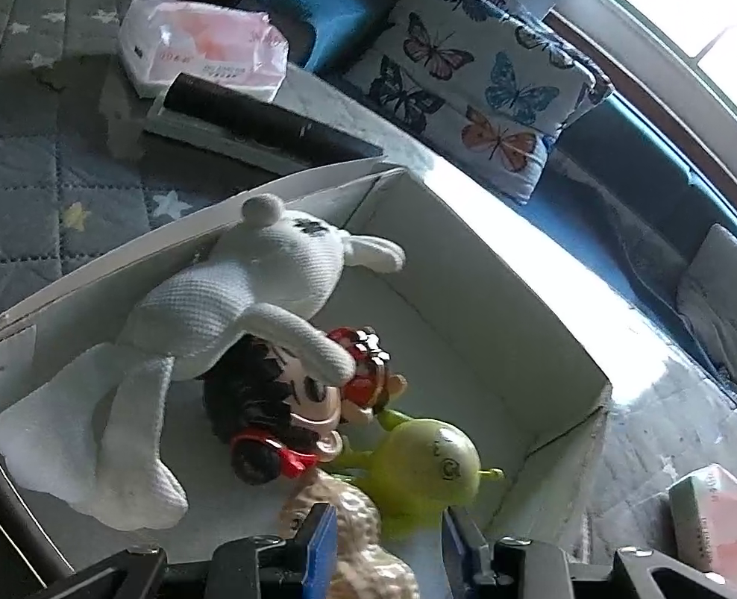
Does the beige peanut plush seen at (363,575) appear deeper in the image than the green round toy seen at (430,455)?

no

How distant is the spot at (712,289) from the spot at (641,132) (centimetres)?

about 59.5 cm

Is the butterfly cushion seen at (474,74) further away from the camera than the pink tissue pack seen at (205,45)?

yes

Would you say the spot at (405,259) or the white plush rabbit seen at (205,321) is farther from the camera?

the spot at (405,259)

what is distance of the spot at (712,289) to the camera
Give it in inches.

about 65.7 in

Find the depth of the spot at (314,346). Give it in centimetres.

about 17.5 cm

